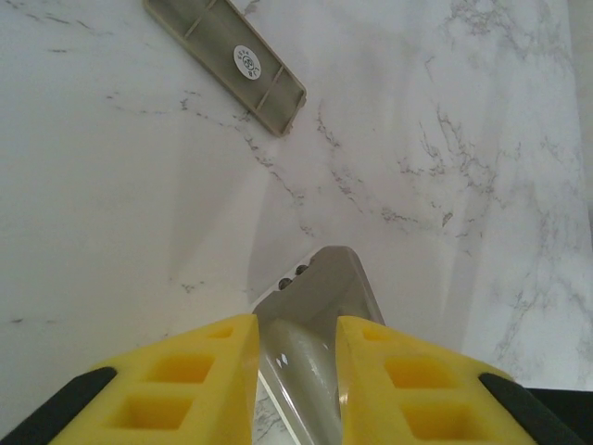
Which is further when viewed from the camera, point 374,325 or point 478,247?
point 478,247

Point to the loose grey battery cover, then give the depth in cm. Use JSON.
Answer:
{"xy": [233, 57], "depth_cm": 11.3}

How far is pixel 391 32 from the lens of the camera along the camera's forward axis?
0.18m

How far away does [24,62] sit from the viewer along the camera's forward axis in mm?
78

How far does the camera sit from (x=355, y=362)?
0.07 metres

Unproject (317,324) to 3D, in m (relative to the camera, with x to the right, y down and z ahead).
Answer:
(0.006, 0.029, 0.102)

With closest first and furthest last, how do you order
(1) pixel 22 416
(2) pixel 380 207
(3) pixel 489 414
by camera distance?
(3) pixel 489 414, (1) pixel 22 416, (2) pixel 380 207

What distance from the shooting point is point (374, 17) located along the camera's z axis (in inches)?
6.70

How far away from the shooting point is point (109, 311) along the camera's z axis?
0.283ft

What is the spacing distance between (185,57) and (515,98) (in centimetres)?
30.4

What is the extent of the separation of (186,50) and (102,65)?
25mm

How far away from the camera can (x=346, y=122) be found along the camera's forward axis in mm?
151

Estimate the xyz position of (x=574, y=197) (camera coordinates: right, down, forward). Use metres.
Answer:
(0.340, -0.029, 0.437)

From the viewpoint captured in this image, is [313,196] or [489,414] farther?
[313,196]

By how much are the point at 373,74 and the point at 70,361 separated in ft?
0.52

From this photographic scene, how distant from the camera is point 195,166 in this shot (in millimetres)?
104

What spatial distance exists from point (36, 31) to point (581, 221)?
0.56 meters

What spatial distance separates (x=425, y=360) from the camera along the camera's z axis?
0.228 ft
